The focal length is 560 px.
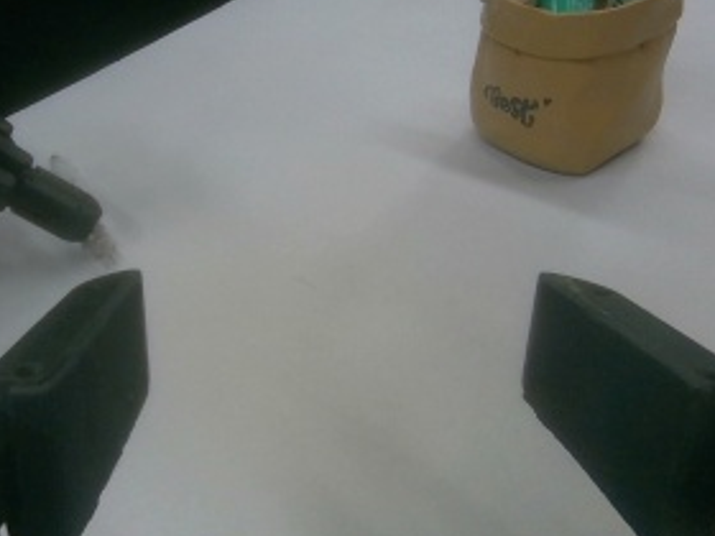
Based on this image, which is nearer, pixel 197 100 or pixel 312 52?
pixel 197 100

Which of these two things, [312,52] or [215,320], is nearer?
[215,320]

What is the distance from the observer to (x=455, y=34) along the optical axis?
1.341 feet

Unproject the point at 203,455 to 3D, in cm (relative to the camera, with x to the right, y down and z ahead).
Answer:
(-5.6, 6.8, 19.5)

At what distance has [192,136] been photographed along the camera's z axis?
1.193 feet

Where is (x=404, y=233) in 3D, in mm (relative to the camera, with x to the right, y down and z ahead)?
(21, -16, 264)

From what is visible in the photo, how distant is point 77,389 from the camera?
0.226ft

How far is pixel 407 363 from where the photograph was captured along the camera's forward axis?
21.3 centimetres

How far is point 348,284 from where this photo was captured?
24.6 cm

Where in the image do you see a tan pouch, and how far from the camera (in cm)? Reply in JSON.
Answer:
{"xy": [570, 93], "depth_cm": 24.5}

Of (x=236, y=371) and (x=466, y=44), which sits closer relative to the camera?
(x=236, y=371)

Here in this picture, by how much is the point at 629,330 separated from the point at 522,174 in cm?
21.2

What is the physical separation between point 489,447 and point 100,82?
0.44 meters

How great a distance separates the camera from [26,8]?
78.8 cm

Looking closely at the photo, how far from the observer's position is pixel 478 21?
418 mm

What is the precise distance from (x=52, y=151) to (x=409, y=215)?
275 mm

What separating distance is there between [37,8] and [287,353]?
2.814 ft

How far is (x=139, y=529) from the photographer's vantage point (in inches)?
6.98
